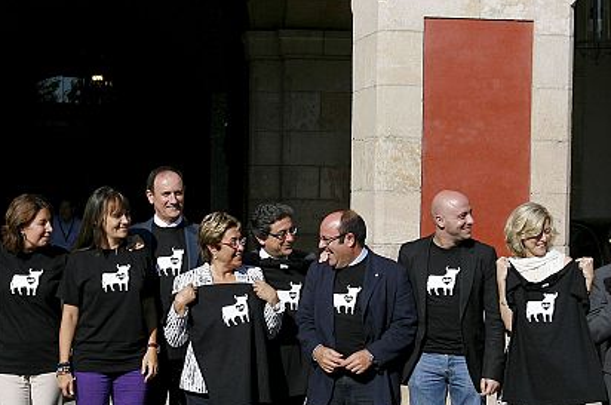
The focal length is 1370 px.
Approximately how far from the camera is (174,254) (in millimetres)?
7202

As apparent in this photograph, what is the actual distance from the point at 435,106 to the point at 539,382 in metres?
4.30

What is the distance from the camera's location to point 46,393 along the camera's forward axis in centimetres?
663

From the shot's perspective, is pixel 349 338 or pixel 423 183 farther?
pixel 423 183

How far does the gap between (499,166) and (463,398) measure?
4215 millimetres

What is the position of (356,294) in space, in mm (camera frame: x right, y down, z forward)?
(245, 443, 6598)

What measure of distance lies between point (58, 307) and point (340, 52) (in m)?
10.6

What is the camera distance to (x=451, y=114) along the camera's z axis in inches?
418

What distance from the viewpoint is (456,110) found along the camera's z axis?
34.9 feet

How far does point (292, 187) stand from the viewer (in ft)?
55.6

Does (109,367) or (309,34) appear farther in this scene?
(309,34)

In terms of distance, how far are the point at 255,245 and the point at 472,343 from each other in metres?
1.36

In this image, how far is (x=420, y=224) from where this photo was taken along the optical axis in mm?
10503

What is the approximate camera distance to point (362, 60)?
10.8 metres

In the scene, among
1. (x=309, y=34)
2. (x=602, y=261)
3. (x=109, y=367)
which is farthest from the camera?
(x=309, y=34)

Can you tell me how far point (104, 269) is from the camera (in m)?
6.59

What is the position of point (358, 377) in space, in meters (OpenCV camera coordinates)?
(0.25, 0.85, 6.62)

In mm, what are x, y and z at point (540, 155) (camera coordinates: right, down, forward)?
(1816, -365, 10761)

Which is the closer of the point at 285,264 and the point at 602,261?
the point at 285,264

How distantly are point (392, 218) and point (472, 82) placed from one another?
48.6 inches

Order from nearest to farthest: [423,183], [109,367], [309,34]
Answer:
[109,367], [423,183], [309,34]

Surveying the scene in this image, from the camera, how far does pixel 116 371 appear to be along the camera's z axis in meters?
6.60

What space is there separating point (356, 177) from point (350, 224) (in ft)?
13.5
